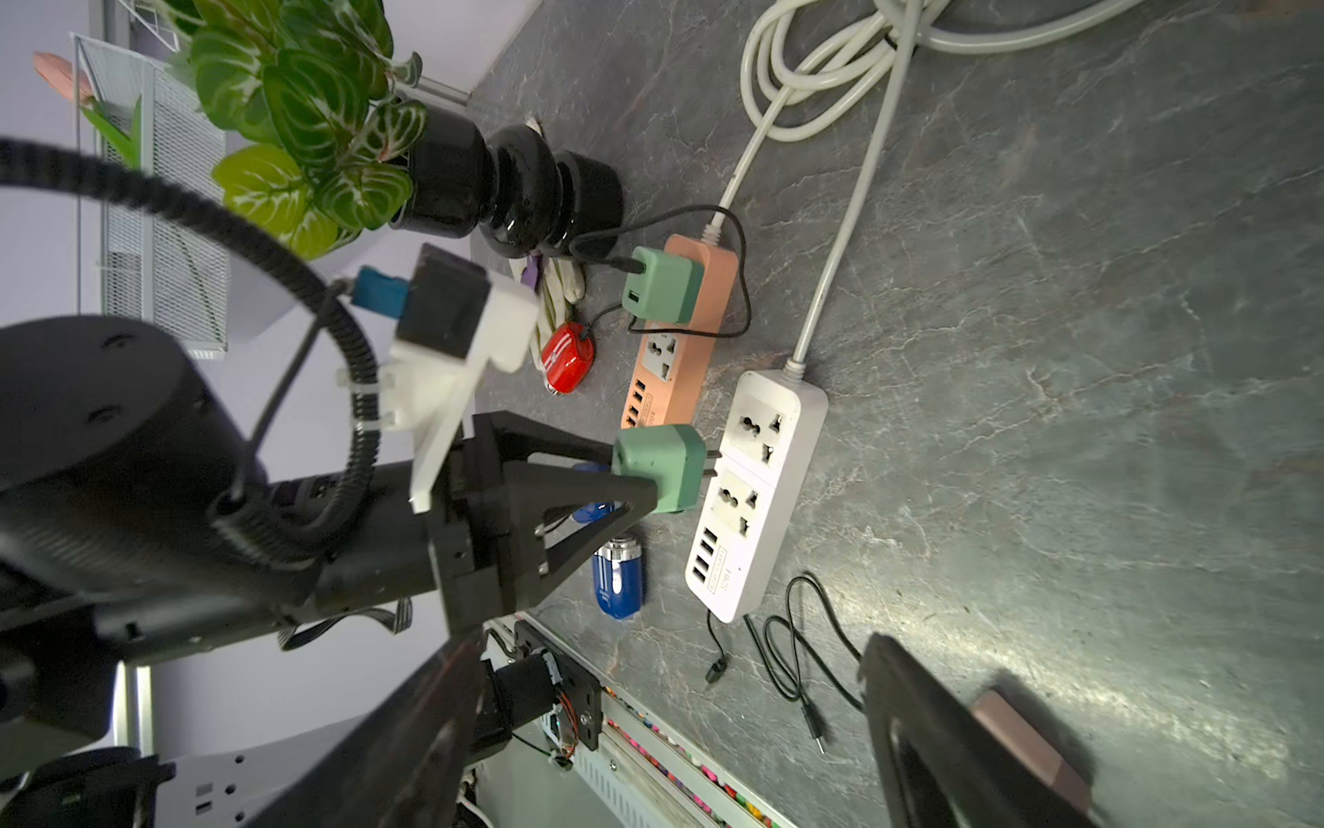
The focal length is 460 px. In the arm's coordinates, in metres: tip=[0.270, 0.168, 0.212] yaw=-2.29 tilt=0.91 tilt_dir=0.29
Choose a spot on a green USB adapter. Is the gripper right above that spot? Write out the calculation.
Green USB adapter: at (659, 468)
Where the gripper would land: (969, 505)
Gap right in the image ≈ -0.106 m
Gap up in the image ≈ 0.016 m
Image right, in the arm's axes = (cos(yaw), sin(yaw)) = (cos(-2.29), sin(-2.29)) = (-0.659, -0.752)
Image up, in the arm's axes = (-sin(yaw), cos(yaw)) = (0.752, -0.659)
Move = gap right · image right + gap up · image up = -0.106 · (-0.659, -0.752) + 0.016 · (0.752, -0.659) = (0.082, 0.069) m
New position = tip + move = (0.270, 0.168) + (0.082, 0.069) = (0.352, 0.237) m
Length of the move = √(0.082² + 0.069²) = 0.107 m
Lined up (within 0.02 m)? 0.107 ≥ 0.02, so no
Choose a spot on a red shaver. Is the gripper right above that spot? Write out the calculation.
Red shaver: at (567, 357)
Where the gripper would land: (969, 505)
Gap right in the image ≈ -0.342 m
Gap up in the image ≈ 0.084 m
Image right, in the arm's axes = (cos(yaw), sin(yaw)) = (cos(-2.29), sin(-2.29)) = (-0.659, -0.752)
Image up, in the arm's axes = (-sin(yaw), cos(yaw)) = (0.752, -0.659)
Move = gap right · image right + gap up · image up = -0.342 · (-0.659, -0.752) + 0.084 · (0.752, -0.659) = (0.289, 0.202) m
New position = tip + move = (0.270, 0.168) + (0.289, 0.202) = (0.559, 0.370) m
Length of the move = √(0.289² + 0.202²) = 0.353 m
Lined up (within 0.02 m)? 0.353 ≥ 0.02, so no
